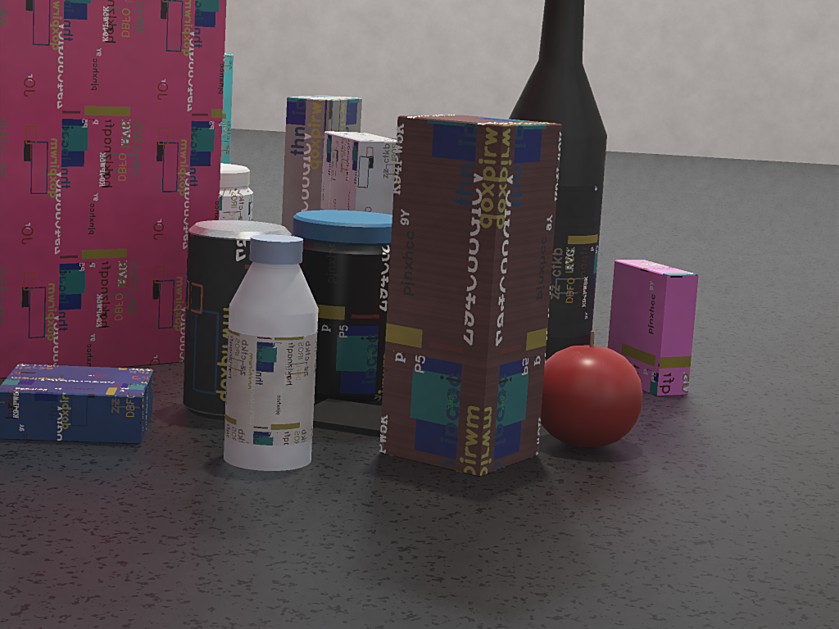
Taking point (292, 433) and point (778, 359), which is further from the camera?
point (778, 359)

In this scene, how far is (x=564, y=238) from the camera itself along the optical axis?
1115mm

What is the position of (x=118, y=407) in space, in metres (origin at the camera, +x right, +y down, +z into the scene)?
(-0.178, 0.055, 0.920)

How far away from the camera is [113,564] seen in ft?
2.35

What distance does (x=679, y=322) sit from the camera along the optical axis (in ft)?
3.71

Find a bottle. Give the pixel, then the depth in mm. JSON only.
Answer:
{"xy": [271, 360], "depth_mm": 874}

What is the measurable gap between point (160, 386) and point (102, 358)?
0.211 feet

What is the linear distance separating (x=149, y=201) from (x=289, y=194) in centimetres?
20.9

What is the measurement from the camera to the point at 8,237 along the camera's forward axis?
1.06 m

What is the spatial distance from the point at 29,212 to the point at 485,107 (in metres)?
2.91

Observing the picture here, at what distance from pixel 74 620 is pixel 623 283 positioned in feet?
2.04

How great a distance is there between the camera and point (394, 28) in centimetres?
387.7

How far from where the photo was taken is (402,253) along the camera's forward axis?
0.91m

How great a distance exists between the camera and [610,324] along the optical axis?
119.2 centimetres

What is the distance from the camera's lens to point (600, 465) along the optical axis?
3.079 ft

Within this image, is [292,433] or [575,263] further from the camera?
[575,263]

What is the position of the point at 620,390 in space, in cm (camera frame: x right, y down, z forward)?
(12.3, 4.6, 95.1)
